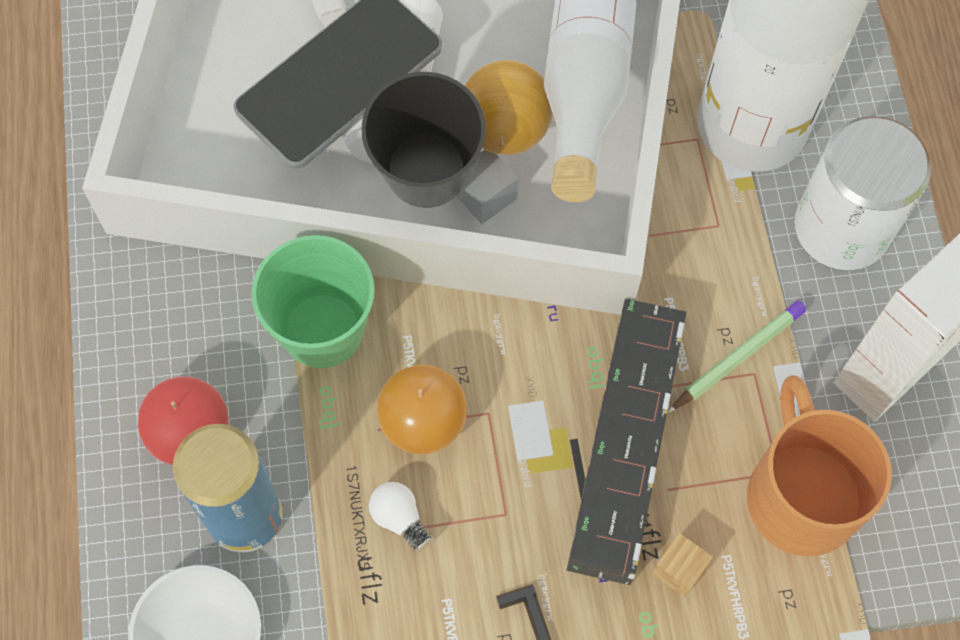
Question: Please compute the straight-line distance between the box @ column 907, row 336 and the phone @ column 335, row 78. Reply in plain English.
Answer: Taking depth into account, the box @ column 907, row 336 and the phone @ column 335, row 78 are 45.3 centimetres apart.

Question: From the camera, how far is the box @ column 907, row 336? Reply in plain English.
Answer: The distance from the camera to the box @ column 907, row 336 is 93.9 centimetres.

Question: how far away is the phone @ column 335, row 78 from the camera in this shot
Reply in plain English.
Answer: Along the camera's viewing axis, the phone @ column 335, row 78 is 109.2 centimetres out.

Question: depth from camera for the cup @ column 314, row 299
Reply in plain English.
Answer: In this image, the depth of the cup @ column 314, row 299 is roughly 108.6 centimetres.

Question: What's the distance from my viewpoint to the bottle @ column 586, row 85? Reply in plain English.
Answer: The depth at the bottle @ column 586, row 85 is 101.8 centimetres.

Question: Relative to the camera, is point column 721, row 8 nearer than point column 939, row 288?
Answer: No

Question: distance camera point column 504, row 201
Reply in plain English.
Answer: The depth of point column 504, row 201 is 110.5 centimetres.

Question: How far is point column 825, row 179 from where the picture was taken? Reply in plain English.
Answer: By my estimate, point column 825, row 179 is 102.3 centimetres from the camera.

